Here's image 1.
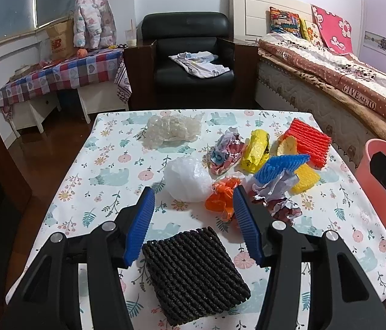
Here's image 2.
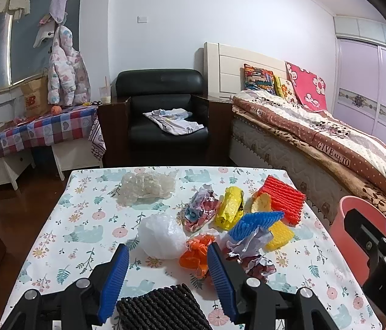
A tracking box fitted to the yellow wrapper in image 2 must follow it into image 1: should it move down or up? Up
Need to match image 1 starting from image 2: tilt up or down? Down
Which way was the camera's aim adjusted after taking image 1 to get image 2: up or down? Up
